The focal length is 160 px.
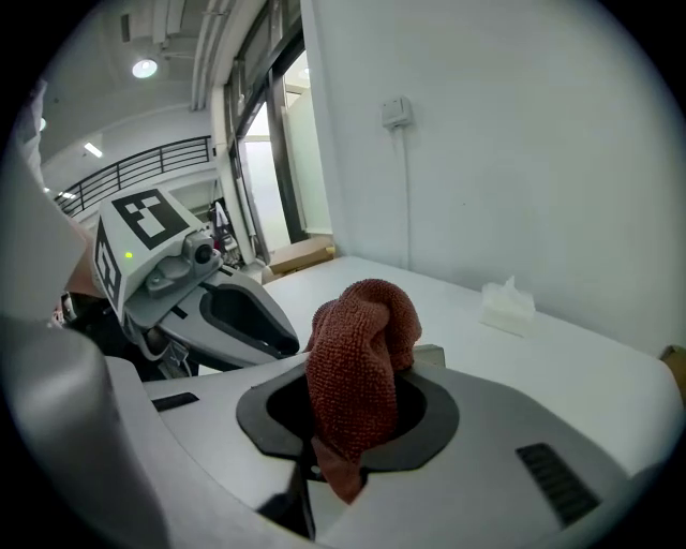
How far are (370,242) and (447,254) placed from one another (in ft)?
0.977

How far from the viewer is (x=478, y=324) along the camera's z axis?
257 mm

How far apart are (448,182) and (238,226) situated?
3.885 meters

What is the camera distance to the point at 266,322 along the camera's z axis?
13.7cm

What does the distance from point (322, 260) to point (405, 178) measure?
18.10 inches

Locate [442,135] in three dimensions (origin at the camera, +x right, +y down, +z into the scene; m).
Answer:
(0.246, -0.365, 0.321)

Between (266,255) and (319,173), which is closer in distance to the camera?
(319,173)

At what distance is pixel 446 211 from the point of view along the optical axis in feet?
1.329

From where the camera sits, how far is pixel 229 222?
116.00 inches

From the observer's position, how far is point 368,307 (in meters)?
0.070

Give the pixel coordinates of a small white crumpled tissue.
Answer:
(506, 303)

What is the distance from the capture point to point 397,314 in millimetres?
73

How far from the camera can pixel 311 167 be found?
3.911 feet

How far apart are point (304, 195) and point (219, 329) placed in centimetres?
154.4

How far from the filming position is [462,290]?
369 millimetres

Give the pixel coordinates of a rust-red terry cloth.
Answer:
[356, 349]

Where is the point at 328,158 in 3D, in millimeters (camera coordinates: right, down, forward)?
(-90, -482, 600)

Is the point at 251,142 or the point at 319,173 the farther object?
the point at 251,142

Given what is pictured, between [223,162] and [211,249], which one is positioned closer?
[211,249]
